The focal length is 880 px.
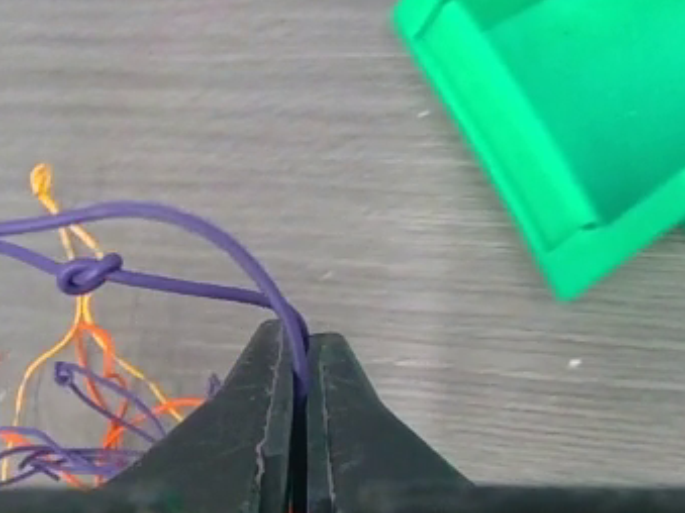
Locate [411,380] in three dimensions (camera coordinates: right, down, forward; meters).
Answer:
(0.024, 0.044, 0.313)

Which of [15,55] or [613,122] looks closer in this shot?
[613,122]

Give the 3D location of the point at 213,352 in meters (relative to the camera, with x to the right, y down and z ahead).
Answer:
(-0.049, 0.036, 0.331)

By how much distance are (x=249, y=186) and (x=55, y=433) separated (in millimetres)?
123

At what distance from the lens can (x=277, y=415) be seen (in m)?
0.103

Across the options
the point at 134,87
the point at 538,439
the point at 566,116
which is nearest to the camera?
the point at 538,439

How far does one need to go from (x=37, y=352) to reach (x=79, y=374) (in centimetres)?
2.2

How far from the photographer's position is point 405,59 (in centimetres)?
34.2

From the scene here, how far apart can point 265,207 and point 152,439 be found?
98 mm

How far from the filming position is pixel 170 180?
352mm

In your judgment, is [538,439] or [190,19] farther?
[190,19]

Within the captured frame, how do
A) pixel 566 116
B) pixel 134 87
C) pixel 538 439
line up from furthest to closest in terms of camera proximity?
pixel 134 87, pixel 566 116, pixel 538 439

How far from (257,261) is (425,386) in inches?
3.12

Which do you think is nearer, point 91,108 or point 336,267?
point 336,267

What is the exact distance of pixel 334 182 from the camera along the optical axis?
33.7 cm

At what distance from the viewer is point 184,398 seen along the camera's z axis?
329mm

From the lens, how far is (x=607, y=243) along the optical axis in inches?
10.14

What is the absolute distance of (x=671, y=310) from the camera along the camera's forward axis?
11.82 inches

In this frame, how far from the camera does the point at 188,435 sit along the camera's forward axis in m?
0.096

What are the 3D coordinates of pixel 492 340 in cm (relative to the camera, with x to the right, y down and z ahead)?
(5.2, 3.0, 31.1)

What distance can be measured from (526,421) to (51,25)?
262 millimetres

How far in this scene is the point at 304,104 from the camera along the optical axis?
1.139ft
